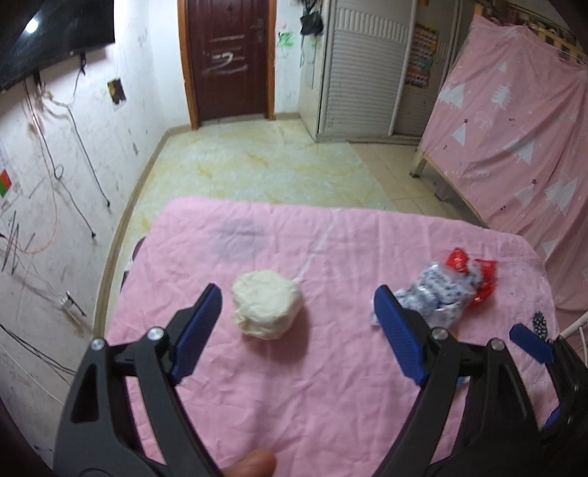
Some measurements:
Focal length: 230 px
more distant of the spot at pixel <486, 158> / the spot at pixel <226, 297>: spot at pixel <486, 158>
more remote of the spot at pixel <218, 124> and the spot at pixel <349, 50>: spot at pixel <218, 124>
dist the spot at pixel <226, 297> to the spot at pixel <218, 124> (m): 2.42
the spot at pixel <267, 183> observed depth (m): 1.50
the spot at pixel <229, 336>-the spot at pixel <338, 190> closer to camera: spot at pixel <229, 336>
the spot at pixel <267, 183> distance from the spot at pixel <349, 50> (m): 1.24
